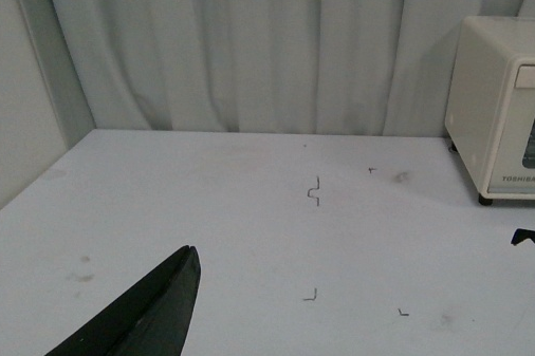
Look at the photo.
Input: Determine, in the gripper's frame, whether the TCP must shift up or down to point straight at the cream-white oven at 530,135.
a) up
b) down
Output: b
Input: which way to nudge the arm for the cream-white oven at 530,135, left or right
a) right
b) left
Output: a
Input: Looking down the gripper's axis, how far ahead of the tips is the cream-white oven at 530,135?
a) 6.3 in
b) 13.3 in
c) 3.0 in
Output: b
